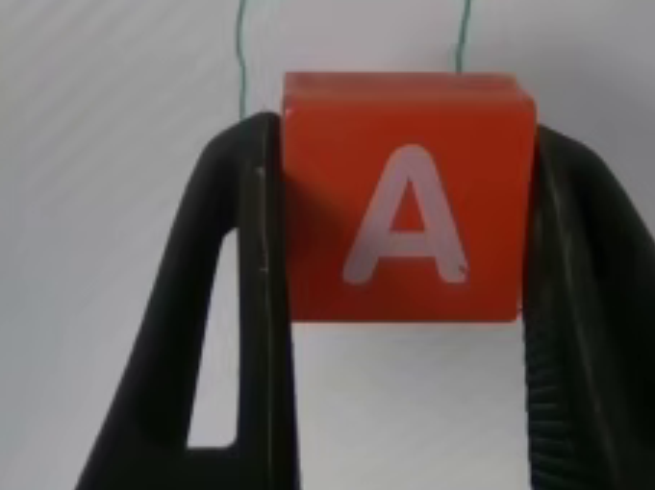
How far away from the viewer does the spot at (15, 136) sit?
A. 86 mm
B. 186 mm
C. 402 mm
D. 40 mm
B. 186 mm
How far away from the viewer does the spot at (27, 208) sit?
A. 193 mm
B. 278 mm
A. 193 mm
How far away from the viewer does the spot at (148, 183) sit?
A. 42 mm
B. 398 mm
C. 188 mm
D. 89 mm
C. 188 mm
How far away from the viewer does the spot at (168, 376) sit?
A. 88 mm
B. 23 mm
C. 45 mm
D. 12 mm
A. 88 mm
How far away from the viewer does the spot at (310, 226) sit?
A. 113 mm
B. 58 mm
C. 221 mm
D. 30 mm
A. 113 mm
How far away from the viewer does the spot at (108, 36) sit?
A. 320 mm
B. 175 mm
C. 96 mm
B. 175 mm
